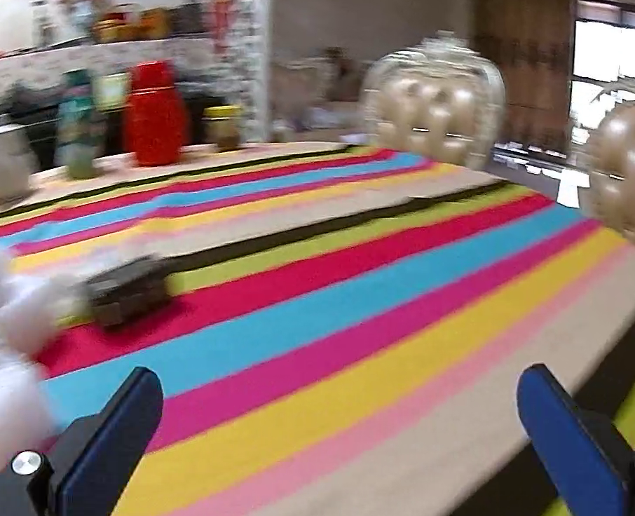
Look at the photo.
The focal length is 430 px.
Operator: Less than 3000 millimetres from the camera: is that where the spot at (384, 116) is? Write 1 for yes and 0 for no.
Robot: 1
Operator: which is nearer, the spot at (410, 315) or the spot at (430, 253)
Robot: The spot at (410, 315)
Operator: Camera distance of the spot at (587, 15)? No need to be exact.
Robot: 3930 millimetres
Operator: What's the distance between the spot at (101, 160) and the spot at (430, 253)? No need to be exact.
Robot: 862 millimetres
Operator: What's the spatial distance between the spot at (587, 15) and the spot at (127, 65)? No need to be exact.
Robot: 5094 millimetres
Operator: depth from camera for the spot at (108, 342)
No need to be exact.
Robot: 327 millimetres
